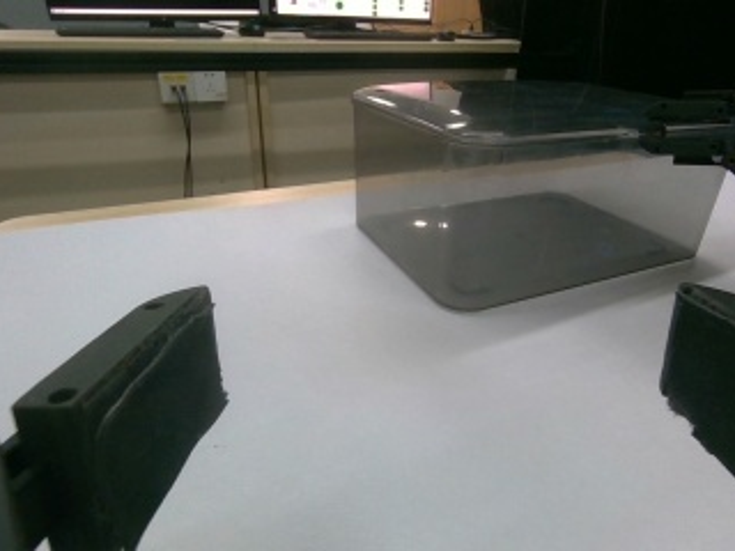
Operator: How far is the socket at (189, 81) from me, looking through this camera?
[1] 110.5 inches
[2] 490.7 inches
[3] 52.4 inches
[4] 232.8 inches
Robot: [3]
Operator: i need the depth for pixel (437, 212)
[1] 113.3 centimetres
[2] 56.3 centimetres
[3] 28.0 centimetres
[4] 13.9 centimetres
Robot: [3]
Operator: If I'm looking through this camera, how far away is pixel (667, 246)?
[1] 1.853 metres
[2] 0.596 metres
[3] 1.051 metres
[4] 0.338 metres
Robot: [4]
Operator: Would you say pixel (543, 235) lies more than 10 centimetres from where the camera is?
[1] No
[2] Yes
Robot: [2]
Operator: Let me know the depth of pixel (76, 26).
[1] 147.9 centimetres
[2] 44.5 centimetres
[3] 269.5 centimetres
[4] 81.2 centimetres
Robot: [1]
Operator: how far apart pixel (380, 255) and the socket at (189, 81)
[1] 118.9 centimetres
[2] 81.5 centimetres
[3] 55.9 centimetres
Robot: [1]
